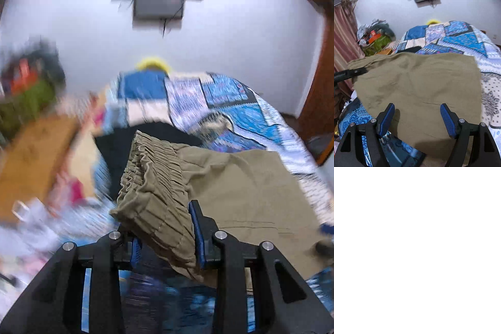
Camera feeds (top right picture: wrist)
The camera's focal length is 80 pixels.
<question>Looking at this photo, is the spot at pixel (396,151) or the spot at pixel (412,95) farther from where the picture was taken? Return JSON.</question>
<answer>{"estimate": "spot at pixel (412,95)"}</answer>
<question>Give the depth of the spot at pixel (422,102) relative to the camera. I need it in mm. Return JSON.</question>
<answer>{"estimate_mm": 121}</answer>
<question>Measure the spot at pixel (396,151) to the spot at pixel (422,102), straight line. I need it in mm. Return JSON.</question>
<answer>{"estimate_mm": 86}</answer>
